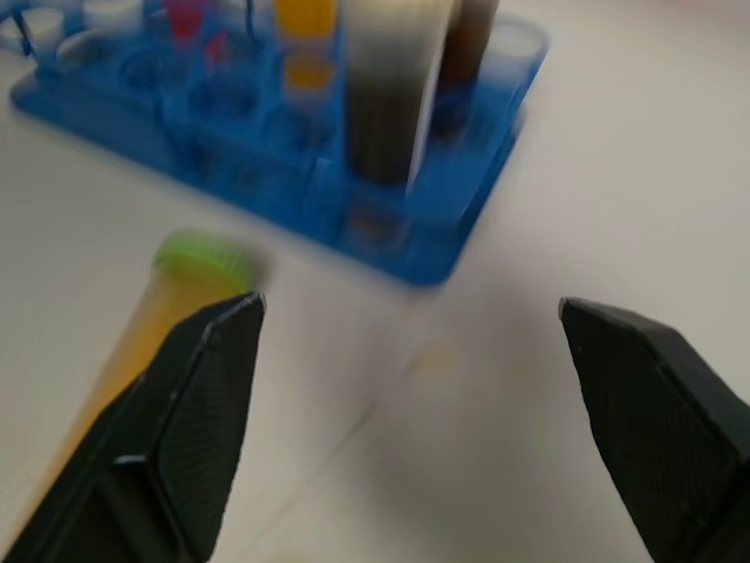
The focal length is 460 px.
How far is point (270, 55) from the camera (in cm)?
22.1
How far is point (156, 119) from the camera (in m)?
0.199
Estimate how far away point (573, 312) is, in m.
0.095
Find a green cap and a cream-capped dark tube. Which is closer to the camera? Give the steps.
Green cap: pixel (189, 249), depth: about 18.6 cm
Cream-capped dark tube: pixel (394, 38), depth: about 11.8 cm
Depths: 11.8 < 18.6
Closer to the camera: cream-capped dark tube
